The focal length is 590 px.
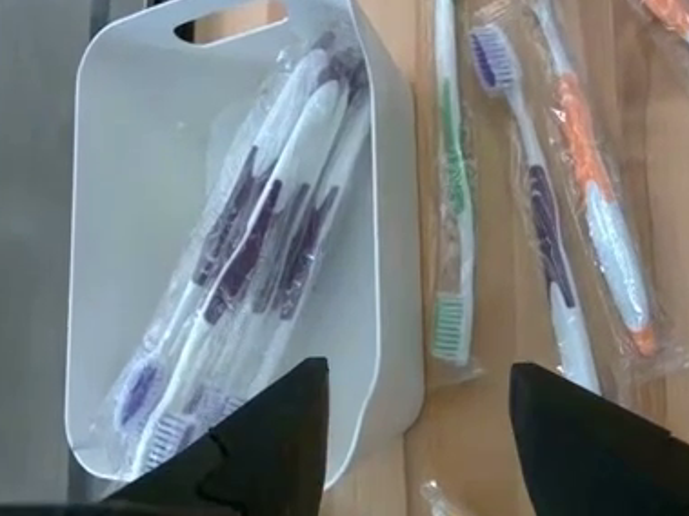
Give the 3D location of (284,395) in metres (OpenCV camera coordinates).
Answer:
(-0.009, 0.021, 0.089)

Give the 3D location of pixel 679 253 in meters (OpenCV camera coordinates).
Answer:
(0.128, -0.002, 0.219)

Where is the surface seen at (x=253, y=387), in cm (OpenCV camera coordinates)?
(-3.7, 5.4, 24.2)

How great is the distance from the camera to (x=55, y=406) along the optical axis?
63.73 inches

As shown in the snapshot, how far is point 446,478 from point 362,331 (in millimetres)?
75

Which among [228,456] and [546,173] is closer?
[228,456]

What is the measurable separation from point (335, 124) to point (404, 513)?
0.172m

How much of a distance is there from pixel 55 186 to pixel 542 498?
6.134 ft

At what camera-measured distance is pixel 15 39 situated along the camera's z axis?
1.905 meters

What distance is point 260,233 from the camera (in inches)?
9.13

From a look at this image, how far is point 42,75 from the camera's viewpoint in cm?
181.8

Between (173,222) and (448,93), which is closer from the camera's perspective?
(448,93)

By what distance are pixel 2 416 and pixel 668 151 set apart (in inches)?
76.15

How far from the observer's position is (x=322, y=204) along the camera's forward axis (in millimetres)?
250

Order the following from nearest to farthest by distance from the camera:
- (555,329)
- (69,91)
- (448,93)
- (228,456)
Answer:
(228,456) < (555,329) < (448,93) < (69,91)

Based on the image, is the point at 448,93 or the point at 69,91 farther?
the point at 69,91

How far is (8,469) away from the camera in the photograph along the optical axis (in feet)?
5.520

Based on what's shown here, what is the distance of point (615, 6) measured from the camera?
24.2 centimetres

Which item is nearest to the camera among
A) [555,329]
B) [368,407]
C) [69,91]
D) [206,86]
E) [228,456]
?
[228,456]

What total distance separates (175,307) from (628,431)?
19.3 cm

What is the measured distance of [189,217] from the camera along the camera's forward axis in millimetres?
318

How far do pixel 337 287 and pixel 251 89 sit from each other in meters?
0.109

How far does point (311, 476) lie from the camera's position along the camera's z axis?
0.087m
